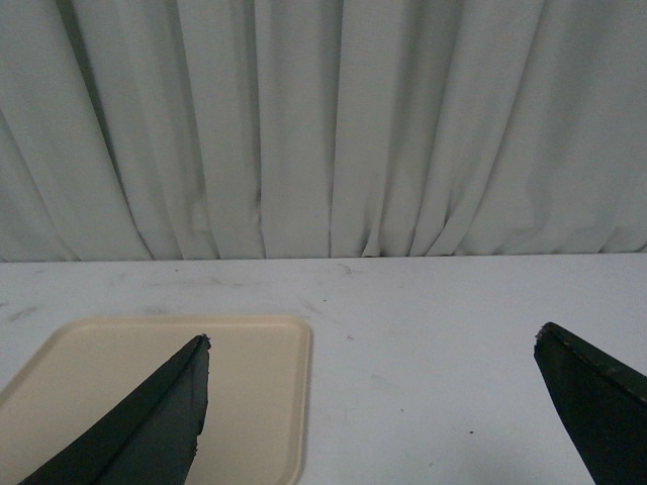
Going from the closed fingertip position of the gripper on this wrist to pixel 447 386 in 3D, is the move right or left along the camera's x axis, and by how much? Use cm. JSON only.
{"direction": "right", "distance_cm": 11.9}

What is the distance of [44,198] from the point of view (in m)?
0.548

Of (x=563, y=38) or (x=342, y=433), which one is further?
(x=563, y=38)

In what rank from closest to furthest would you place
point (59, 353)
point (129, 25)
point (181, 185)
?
1. point (129, 25)
2. point (59, 353)
3. point (181, 185)

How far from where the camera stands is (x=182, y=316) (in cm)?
50.1

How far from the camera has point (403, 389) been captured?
411 millimetres

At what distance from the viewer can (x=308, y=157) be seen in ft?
1.691

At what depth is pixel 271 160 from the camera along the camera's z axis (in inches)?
20.12

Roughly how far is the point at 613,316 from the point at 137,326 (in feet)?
1.945

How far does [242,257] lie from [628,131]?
0.544m

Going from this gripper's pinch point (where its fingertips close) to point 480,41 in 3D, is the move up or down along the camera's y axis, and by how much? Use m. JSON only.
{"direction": "up", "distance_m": 0.240}

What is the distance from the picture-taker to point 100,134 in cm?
50.4

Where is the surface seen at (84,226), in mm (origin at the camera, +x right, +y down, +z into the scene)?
(-351, -30, 586)

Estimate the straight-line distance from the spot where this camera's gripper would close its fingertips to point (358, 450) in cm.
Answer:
30.1

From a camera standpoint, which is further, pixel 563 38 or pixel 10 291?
pixel 10 291

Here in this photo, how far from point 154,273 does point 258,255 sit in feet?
0.516

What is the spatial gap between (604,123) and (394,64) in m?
0.274

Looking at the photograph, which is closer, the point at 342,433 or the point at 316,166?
the point at 342,433

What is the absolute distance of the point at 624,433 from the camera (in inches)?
2.92

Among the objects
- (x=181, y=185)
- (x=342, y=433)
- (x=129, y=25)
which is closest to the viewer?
(x=342, y=433)

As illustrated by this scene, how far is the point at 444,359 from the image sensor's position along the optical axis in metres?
0.445

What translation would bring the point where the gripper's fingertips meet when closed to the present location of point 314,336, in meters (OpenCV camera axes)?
(-0.019, 0.084, 0.380)

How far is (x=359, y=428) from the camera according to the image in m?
0.373

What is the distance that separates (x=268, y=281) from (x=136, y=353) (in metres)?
0.194

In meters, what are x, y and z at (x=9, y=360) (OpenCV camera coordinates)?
(-0.361, 0.130, 0.457)

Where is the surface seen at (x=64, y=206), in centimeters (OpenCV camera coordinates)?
(-36.2, -5.7, 55.7)

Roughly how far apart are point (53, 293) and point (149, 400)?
0.607 meters
